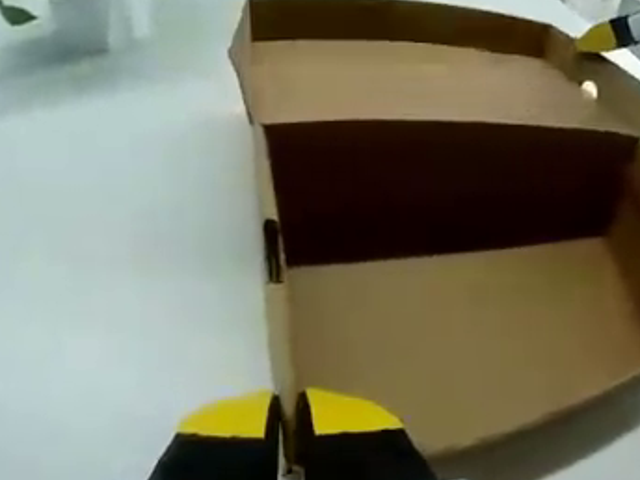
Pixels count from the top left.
Can you estimate how far the point at (397, 60) is from the point at (209, 233)?
Options: 10.1 centimetres | 18.6 centimetres
18.6 centimetres

Is the distance from the camera to the point at (397, 60) greater than the distance to the point at (200, 436)?
Options: No | Yes
Yes

Tell me the distance from the viewpoint to the point at (456, 350).
Options: 73.4 centimetres | 38.8 centimetres | 139.0 centimetres | 20.5 centimetres
20.5 centimetres

Tell me how much more distant the point at (417, 47) is than the point at (252, 276).
Options: 6.1 centimetres | 3.4 centimetres
6.1 centimetres

Is the point at (477, 315) farther from the camera than the point at (209, 233)?
Options: No | Yes
No

